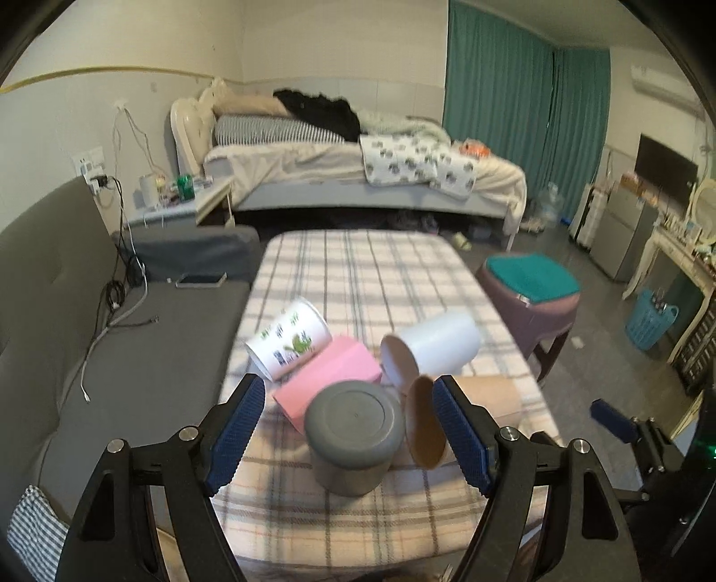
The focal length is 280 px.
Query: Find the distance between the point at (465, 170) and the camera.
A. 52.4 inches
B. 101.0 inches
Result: A. 52.4 inches
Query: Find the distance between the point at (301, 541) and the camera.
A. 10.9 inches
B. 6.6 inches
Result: B. 6.6 inches
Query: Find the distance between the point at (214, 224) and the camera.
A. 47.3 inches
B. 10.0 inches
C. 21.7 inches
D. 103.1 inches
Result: A. 47.3 inches
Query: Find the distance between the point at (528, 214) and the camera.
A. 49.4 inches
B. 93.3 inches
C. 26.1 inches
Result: B. 93.3 inches
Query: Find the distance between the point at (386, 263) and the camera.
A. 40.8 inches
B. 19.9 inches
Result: B. 19.9 inches
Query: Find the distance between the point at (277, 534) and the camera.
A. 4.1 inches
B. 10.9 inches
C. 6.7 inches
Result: C. 6.7 inches
